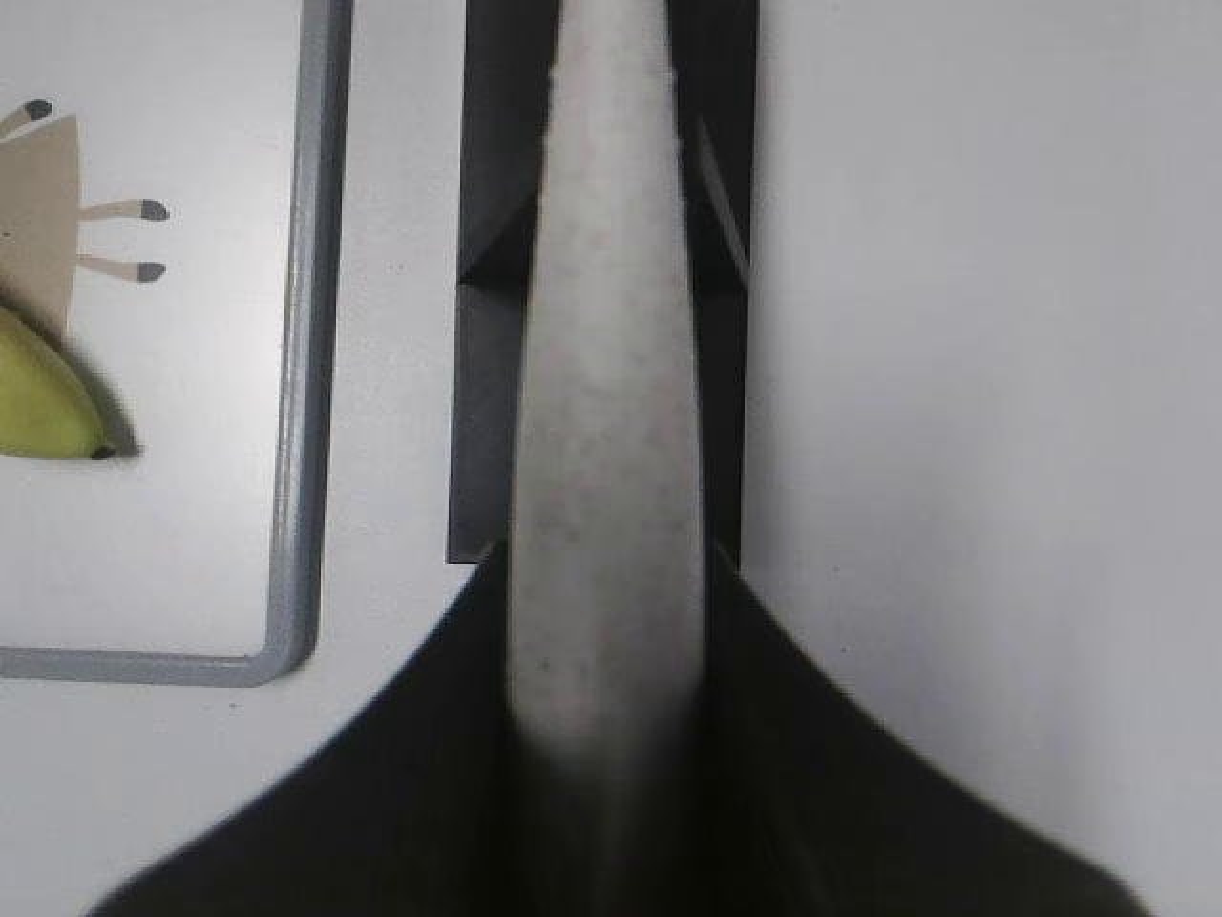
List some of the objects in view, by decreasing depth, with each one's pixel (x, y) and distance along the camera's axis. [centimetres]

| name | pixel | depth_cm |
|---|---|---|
| black rectangular holder | [508, 46] | 25.0 |
| white tray | [189, 554] | 24.3 |
| yellow-green banana | [46, 411] | 22.2 |

